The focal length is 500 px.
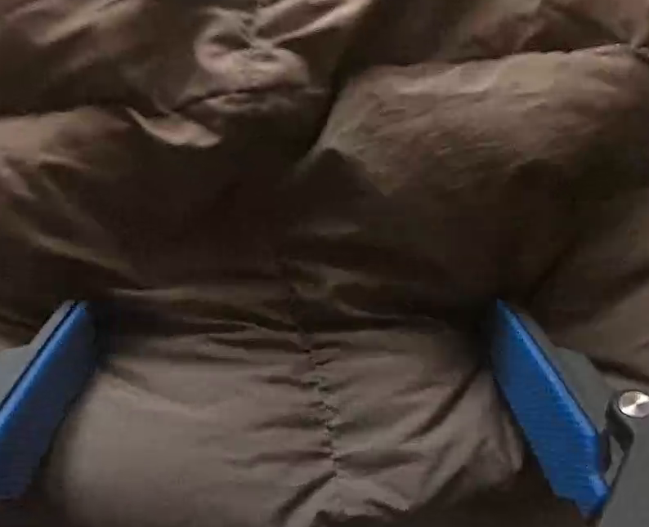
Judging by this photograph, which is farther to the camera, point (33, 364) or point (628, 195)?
point (628, 195)

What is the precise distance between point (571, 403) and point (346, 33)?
90 millimetres

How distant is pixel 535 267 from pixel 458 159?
0.125 ft

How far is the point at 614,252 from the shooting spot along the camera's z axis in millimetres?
112

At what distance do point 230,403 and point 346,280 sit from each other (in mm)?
37

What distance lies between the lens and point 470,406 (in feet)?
0.358

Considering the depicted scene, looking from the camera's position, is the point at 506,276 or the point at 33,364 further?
the point at 506,276

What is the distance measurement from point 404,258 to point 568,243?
0.044 meters

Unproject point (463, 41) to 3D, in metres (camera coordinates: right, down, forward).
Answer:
(0.034, -0.052, 0.108)

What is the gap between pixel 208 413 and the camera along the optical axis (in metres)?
0.104

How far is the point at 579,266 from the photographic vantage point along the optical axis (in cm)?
11.7

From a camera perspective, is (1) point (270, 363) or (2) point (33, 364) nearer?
(2) point (33, 364)

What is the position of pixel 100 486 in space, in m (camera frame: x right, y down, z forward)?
(-0.045, 0.050, 0.092)

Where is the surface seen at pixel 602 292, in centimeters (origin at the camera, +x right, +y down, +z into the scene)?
(7.0, 1.0, 11.4)

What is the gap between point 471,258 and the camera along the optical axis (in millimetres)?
114

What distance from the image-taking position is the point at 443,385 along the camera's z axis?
0.111 meters

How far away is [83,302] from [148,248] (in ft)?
0.069

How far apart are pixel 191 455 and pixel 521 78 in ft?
0.365

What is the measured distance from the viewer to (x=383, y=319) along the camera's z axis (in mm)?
117

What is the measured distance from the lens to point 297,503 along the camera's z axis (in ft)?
0.316

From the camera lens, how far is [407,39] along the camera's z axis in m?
0.108
